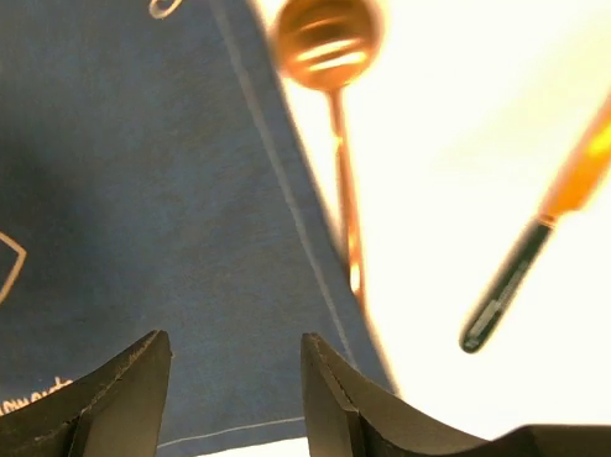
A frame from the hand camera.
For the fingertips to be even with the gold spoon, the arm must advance 0.149 meters.
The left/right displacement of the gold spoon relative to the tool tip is 0.040 meters right.
